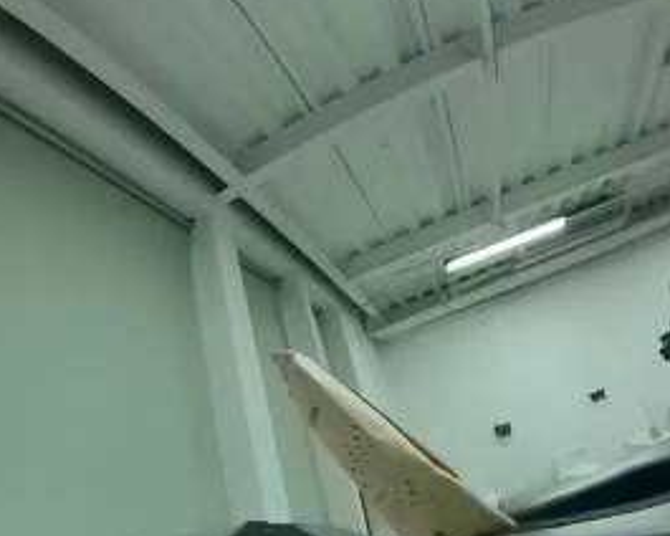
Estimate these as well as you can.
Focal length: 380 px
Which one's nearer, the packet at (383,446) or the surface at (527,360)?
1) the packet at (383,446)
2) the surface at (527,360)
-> 1) the packet at (383,446)
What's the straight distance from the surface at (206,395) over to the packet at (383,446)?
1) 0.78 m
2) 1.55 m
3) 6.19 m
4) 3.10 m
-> 2) 1.55 m
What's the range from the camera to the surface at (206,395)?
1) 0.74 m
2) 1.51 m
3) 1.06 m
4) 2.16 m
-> 2) 1.51 m
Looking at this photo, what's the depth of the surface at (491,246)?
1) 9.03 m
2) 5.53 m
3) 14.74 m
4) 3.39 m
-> 4) 3.39 m
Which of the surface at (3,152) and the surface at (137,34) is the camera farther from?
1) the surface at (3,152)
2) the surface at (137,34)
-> 2) the surface at (137,34)
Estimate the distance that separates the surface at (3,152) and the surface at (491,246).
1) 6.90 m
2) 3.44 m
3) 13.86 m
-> 2) 3.44 m
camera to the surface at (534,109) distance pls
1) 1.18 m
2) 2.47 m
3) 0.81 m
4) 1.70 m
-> 2) 2.47 m
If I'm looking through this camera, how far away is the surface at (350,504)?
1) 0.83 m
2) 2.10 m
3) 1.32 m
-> 2) 2.10 m
